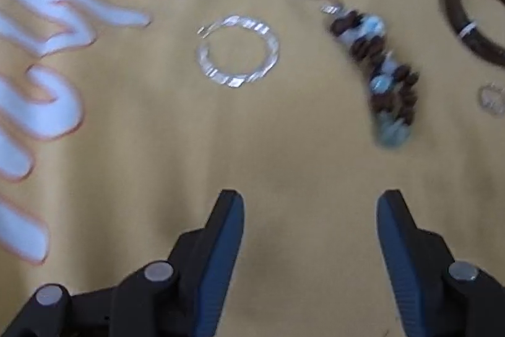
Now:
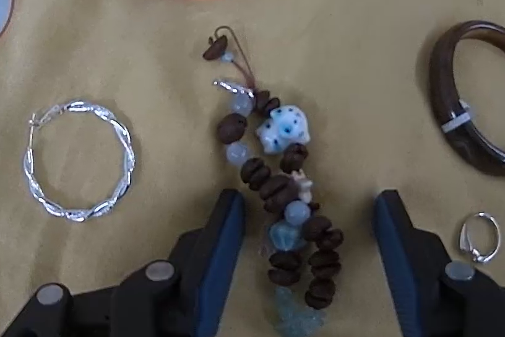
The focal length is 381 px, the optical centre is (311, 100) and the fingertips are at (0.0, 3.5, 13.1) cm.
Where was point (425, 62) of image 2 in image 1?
out of view
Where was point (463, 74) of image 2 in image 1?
[468, 6]
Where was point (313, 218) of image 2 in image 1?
[399, 67]
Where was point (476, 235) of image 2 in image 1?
[492, 99]
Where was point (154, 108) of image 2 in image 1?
[282, 21]
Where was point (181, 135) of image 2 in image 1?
[302, 35]
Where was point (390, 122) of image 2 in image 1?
[426, 30]
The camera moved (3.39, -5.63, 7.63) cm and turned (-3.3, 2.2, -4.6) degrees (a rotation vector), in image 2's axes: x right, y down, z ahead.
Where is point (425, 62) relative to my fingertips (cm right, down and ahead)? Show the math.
Match in image 1: out of view, so can't triangulate
Depth ≈ 15.3 cm
Right of the camera ≈ 4.8 cm
Down from the camera ≈ -1.6 cm
From the fingertips = (right, down, depth) - fingertips = (4.8, -1.6, 15.3) - (0.0, 3.5, 13.1) = (4.8, -5.1, 2.2) cm
Would the fingertips close on that exact spot? no
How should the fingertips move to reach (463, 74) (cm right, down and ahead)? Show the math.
Match in image 1: (468, 6)
Lens distortion: too large to triangulate
Depth ≈ 15.6 cm
Right of the camera ≈ 6.6 cm
Down from the camera ≈ -1.1 cm
From the fingertips = (right, down, depth) - fingertips = (6.6, -1.1, 15.6) - (0.0, 3.5, 13.1) = (6.6, -4.6, 2.5) cm
Would the fingertips close on that exact spot? no
